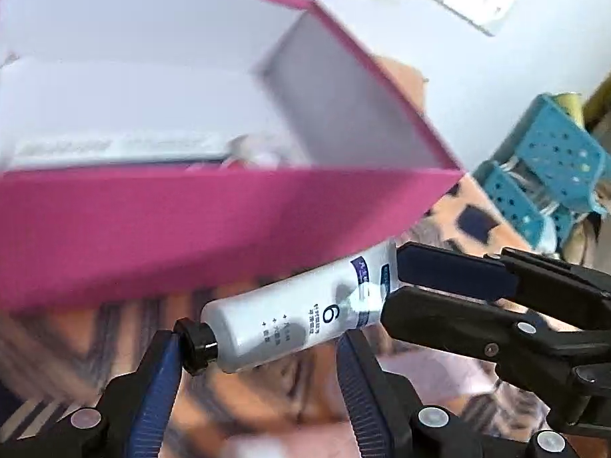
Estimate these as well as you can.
1. Bucketing x into two bins where bin 0 is the right half, which does the black cap at (196, 346) fall in, column 1 or column 0?
column 1
2. If a hook dragged the open pink box at (193, 226) horizontally until it reached the nearer side edge of the picture, would it move right or left?
left
